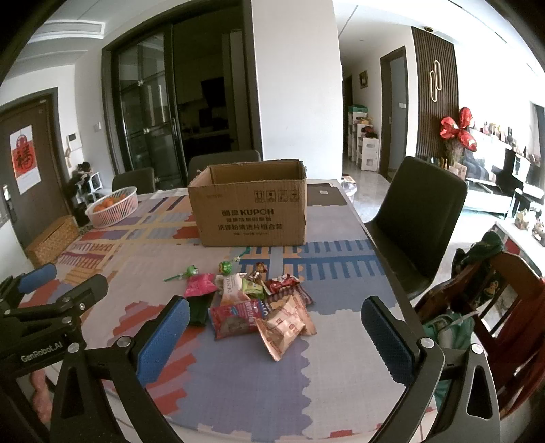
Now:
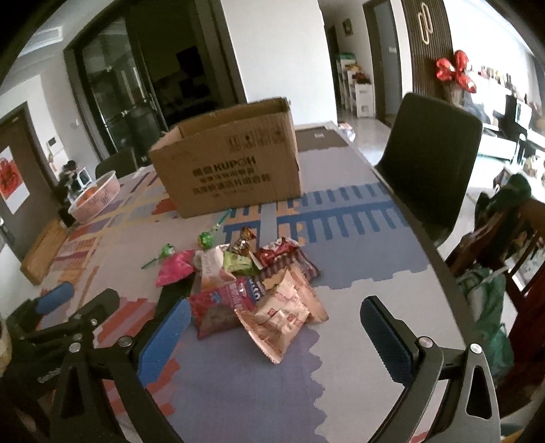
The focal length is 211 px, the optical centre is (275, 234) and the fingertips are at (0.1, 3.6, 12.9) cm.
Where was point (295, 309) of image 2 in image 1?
[295, 321]
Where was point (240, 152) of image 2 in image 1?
[263, 204]
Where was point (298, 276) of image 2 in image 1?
[298, 301]
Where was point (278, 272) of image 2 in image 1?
[282, 298]
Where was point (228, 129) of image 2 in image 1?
[257, 185]
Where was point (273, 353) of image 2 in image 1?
[275, 353]
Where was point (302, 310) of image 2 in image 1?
[300, 322]
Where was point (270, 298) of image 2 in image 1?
[278, 312]
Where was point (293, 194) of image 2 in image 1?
[298, 242]
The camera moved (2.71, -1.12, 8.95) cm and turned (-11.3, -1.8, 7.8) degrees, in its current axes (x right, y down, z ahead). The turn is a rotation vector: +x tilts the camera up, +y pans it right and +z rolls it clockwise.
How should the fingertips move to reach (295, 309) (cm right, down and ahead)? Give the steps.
Match in image 1: (295, 321)
Lens distortion: too large to triangulate
Estimated depth ≈ 17.7 cm
Right of the camera ≈ 1.7 cm
Down from the camera ≈ 6.6 cm
Offset = (right, down, depth) - fingertips = (1.7, 6.6, 17.7) - (0.1, 3.6, 12.9) = (1.6, 3.0, 4.8) cm
Between the fingers? no
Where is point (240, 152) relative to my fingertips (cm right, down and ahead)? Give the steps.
Match in image 1: (263, 204)
Lens distortion: too large to triangulate
Estimated depth ≈ 28.5 cm
Right of the camera ≈ -5.0 cm
Down from the camera ≈ -11.8 cm
Offset = (right, down, depth) - fingertips = (-5.0, -11.8, 28.5) - (0.1, 3.6, 12.9) = (-5.1, -15.4, 15.6) cm
Between the fingers? no
